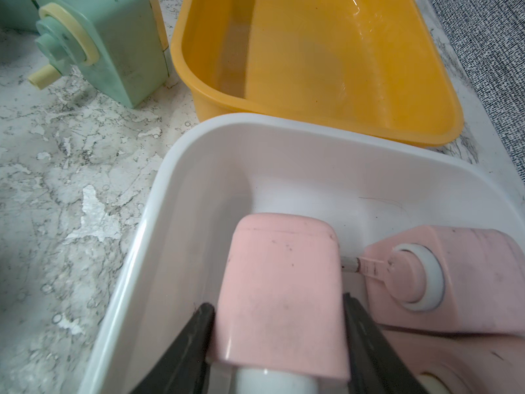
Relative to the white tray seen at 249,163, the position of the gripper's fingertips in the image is lower.
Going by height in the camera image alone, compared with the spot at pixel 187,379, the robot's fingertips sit higher.
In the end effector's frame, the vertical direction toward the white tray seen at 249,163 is up.
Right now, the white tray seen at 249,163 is 10.9 cm from the gripper tips.
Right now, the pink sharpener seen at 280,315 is 2.4 cm from the gripper tips.
